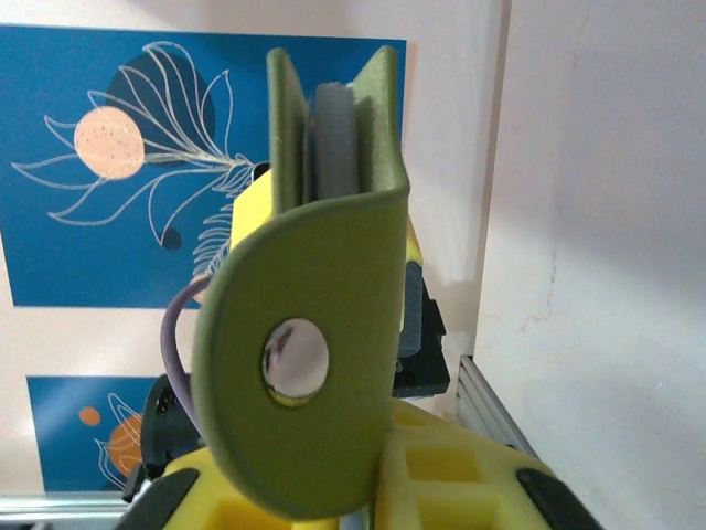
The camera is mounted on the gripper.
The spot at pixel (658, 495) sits 0.300 meters from the camera.
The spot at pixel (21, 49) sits 0.601 meters from the camera.
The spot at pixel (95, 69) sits 0.609 meters from the camera.
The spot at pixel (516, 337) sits 0.532 meters from the camera.
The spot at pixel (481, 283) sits 0.662 meters from the camera.
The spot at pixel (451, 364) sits 0.753 meters from the camera.
